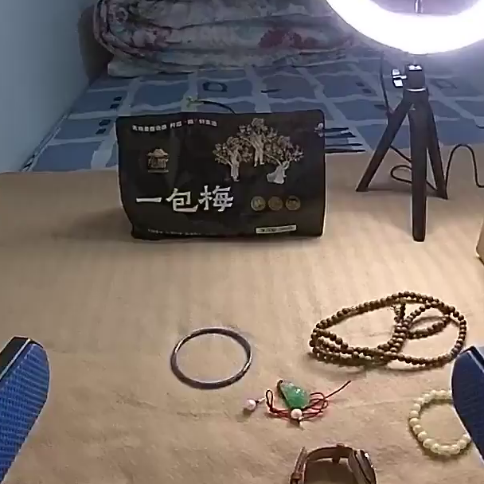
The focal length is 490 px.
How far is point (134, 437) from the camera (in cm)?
34.2
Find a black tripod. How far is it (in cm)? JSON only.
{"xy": [423, 133], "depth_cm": 55.1}
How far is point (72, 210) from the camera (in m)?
0.636
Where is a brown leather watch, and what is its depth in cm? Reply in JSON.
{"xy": [361, 467], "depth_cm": 29.6}
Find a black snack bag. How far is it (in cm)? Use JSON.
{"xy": [193, 173], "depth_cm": 55.2}
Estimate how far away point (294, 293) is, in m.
0.486
